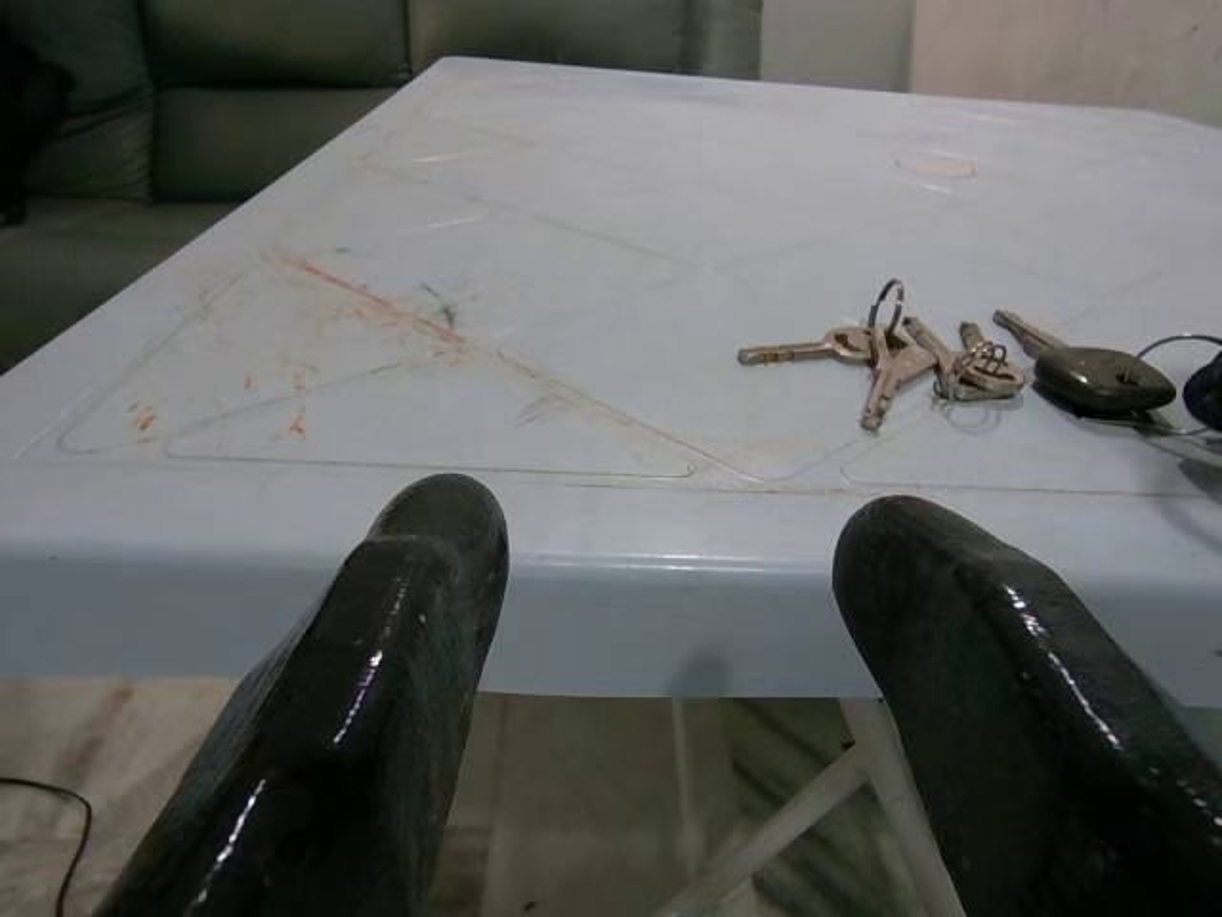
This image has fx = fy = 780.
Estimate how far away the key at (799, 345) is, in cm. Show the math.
True span ≈ 3.8 cm
Edges: (754, 346), (869, 344)
Span in pixels = sqrt((869 - 754)^2 + (346 - 344)^2) = 115 px
Depth = focal length * true span / span in pixels = 780 * 3.8 / 115 = 25.8 cm
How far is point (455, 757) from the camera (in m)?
0.082
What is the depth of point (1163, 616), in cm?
17.9
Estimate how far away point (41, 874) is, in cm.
80.1
